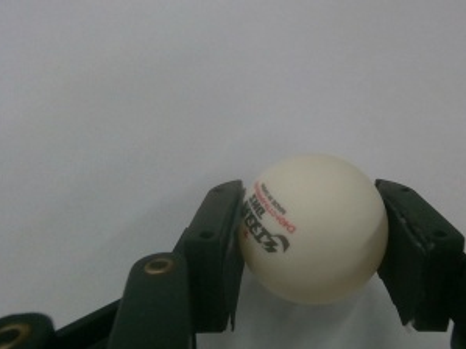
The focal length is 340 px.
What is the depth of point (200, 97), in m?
0.141
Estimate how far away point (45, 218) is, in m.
0.110
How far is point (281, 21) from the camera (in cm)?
17.0
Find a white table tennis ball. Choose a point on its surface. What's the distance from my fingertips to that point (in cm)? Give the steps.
Where the fingertips would meet: at (304, 209), depth ~ 11.4 cm
White table tennis ball: at (314, 228), depth ~ 6.4 cm
Forward = object depth - fingertip depth = 6.4 - 11.4 = -5.0 cm
Right of the fingertips ~ -0.2 cm
Down from the fingertips ~ 0.0 cm
Distance = sqrt(forward**2 + right**2 + down**2) = sqrt((-5.0)**2 + (-0.2)**2 + 0.0**2) = 5.0 cm
